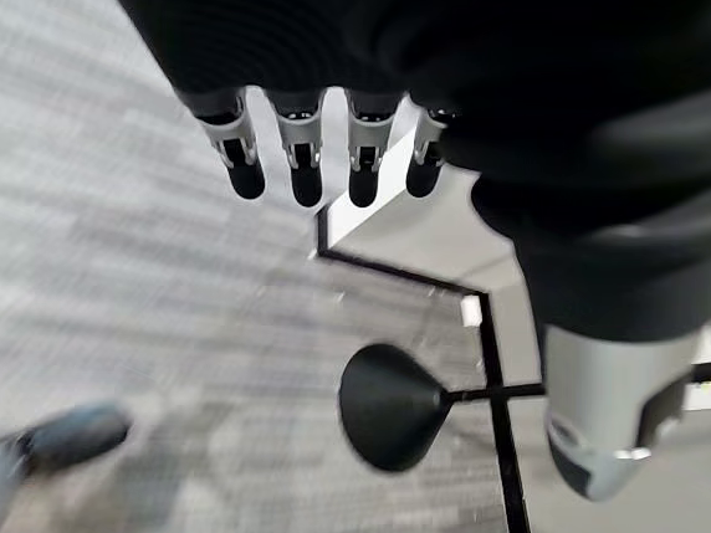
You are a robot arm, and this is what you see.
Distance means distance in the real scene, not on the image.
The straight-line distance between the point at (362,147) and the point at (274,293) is 60 centimeters.
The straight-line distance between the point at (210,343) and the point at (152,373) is 9 centimeters.
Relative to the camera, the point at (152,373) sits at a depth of 57 centimeters.
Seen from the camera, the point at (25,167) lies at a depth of 59 centimeters.
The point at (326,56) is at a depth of 7 centimeters.
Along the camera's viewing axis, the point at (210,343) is 63 centimeters out.
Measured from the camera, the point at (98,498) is 49 centimeters away.
